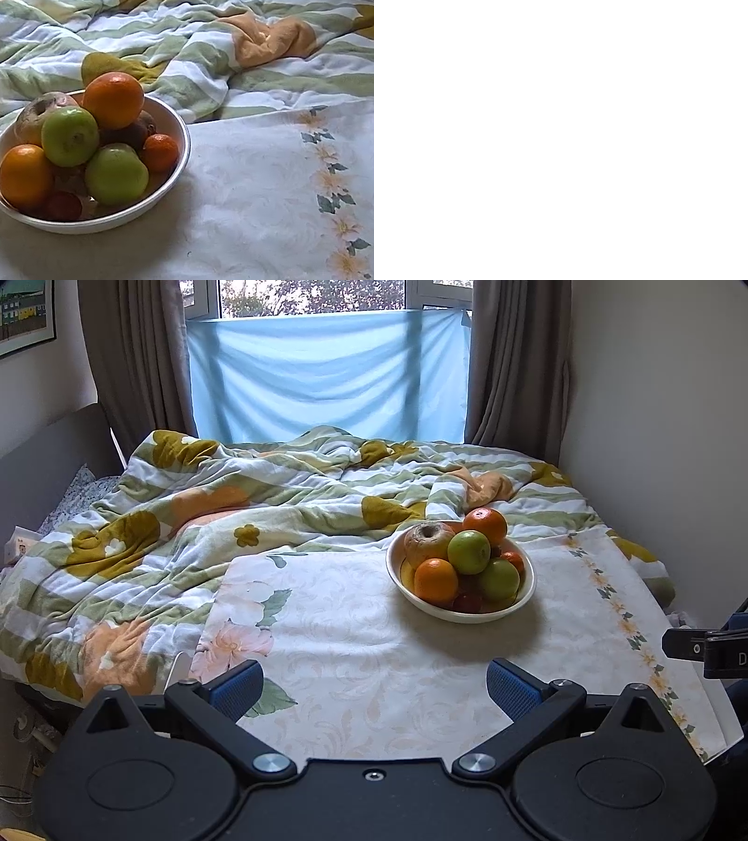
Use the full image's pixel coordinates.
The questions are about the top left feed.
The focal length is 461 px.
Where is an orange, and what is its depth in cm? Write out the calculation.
Location: (115, 101)
Endpoints: (96, 77), (134, 123)
Apparent size = √((134 - 96)² + (123 - 77)²) = 60 px
Actual size ≈ 5.3 cm
Depth = focal length · actual size / apparent size = 461 · 5.3 / 60 = 40.7 cm
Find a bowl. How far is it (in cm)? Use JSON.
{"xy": [95, 223], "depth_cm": 35.2}
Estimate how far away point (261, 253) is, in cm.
37.6
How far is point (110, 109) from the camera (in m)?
0.385
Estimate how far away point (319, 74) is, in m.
0.908
